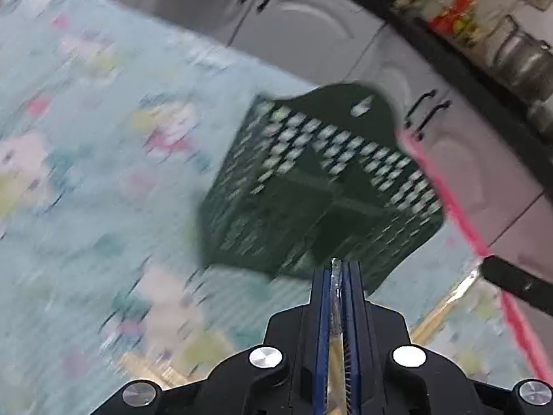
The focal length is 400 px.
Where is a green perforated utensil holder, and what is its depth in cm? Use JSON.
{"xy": [314, 182], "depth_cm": 26.7}
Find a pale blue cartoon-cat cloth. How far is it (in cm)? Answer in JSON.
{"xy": [4, 235], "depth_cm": 20.1}
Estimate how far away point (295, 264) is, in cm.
32.5
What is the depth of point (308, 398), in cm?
7.1
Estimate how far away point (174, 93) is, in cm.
44.6
